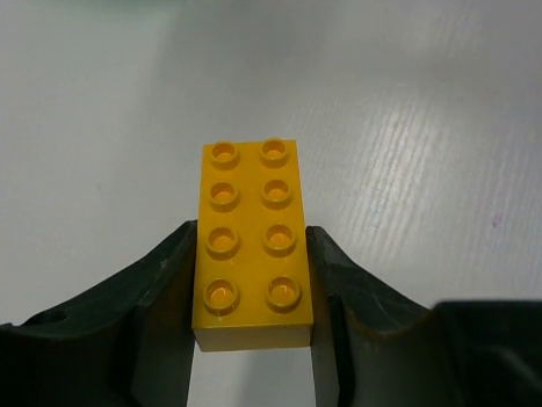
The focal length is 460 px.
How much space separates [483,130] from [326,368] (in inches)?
8.36

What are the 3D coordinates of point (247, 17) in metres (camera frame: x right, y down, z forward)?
(-0.017, -0.129, 0.310)

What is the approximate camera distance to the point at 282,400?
0.872ft

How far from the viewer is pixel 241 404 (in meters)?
0.271

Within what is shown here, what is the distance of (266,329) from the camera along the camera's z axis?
0.125 metres

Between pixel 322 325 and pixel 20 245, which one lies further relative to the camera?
pixel 20 245

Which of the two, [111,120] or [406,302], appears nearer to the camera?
[406,302]

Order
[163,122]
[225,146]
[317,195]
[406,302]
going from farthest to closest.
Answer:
[163,122] > [317,195] > [225,146] > [406,302]

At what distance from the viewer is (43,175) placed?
12.92 inches

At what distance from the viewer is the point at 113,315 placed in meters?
0.078

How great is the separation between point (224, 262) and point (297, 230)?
0.024 metres

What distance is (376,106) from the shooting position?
10.98 inches

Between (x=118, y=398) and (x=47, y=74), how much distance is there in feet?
1.093

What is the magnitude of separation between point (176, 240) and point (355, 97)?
18.7 centimetres

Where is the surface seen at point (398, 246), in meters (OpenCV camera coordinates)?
(0.072, 0.024, 0.263)

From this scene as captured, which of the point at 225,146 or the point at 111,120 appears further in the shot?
the point at 111,120

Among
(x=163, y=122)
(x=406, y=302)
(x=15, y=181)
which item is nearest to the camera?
(x=406, y=302)

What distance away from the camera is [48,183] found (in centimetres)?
32.6

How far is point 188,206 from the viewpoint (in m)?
0.298

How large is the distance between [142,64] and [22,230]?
14.6cm

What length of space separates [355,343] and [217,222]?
3.33 inches

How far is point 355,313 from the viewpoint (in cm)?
7.7

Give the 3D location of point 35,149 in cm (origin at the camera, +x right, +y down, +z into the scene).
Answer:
(-17.4, -4.1, 33.3)
